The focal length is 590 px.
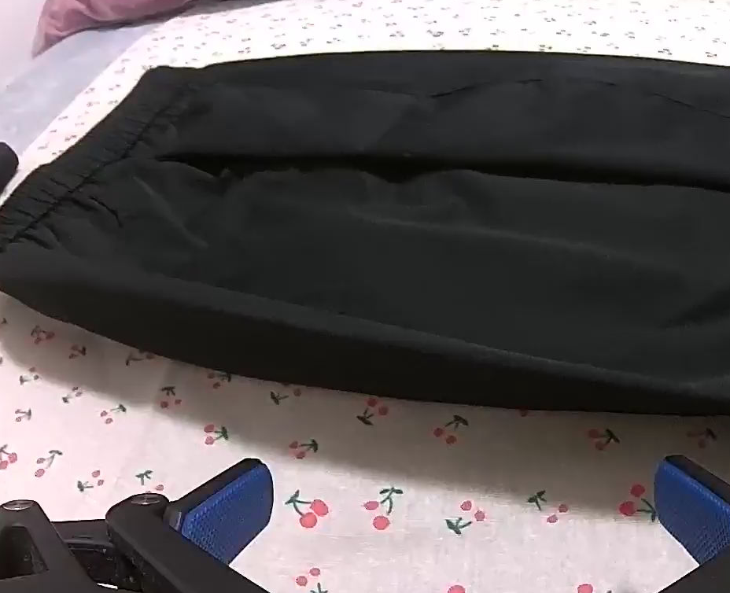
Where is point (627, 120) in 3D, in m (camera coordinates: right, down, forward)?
(0.148, -0.104, 0.302)

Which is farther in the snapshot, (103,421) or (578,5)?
(578,5)

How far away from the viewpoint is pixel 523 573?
0.541 feet

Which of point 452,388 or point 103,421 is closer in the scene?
point 452,388

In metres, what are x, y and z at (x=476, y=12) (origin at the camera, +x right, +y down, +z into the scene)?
(0.099, -0.278, 0.518)

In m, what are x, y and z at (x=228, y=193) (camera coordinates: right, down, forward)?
(-0.081, -0.060, 0.333)

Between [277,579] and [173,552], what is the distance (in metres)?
0.113

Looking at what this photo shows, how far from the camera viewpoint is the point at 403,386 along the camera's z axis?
206 mm

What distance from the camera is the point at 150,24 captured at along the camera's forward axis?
67.5 centimetres

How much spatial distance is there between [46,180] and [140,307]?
0.183 m

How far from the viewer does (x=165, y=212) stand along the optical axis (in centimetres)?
32.4

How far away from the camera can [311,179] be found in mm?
328

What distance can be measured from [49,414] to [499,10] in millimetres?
510

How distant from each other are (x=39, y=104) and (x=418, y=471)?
57.1 centimetres

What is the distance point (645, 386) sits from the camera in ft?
0.507

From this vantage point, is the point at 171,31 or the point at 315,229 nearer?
the point at 315,229

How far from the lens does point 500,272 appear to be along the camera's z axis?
0.809 feet

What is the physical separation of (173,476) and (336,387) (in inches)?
2.93

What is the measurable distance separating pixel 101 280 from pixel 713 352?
0.255 m

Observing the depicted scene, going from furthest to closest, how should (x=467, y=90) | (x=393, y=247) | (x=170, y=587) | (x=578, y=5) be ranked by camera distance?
(x=578, y=5), (x=467, y=90), (x=393, y=247), (x=170, y=587)

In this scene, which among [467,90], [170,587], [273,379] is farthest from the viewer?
[467,90]

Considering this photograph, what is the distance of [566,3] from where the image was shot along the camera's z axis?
52.1 centimetres

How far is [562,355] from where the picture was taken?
215 millimetres
